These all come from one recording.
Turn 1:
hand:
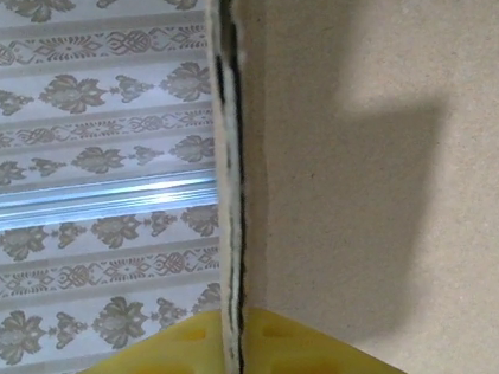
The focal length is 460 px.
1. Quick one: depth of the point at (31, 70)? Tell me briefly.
0.462m from the camera.
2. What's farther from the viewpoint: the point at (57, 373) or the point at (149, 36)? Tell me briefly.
The farther one is the point at (57, 373).
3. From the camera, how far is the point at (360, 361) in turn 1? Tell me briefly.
0.071m from the camera.
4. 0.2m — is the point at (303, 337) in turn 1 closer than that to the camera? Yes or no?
Yes.
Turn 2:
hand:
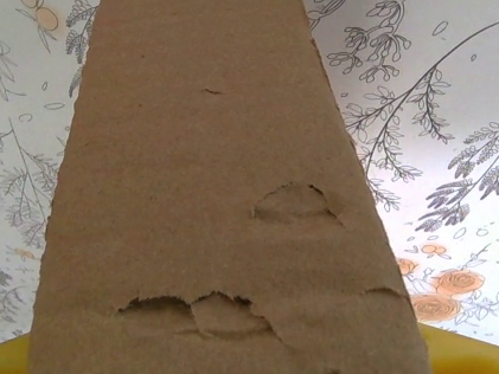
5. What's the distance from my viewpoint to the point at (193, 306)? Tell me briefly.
I'd say 0.061m.
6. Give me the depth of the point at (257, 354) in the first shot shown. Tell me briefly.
Looks like 0.075m.
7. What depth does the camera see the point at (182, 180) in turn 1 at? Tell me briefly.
The point at (182, 180) in turn 1 sits about 0.693m away.
